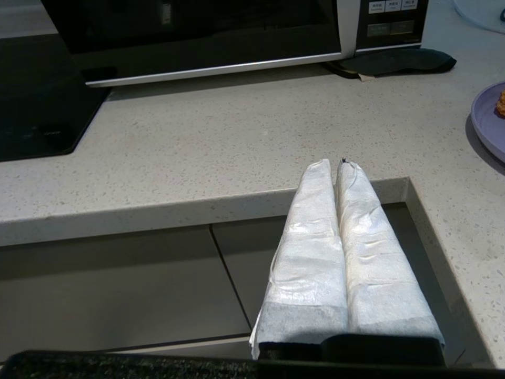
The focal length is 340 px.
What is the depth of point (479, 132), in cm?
35.3
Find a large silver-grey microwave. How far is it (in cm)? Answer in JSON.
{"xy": [198, 37], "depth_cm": 44.8}
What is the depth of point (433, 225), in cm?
30.2
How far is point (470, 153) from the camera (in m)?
0.358
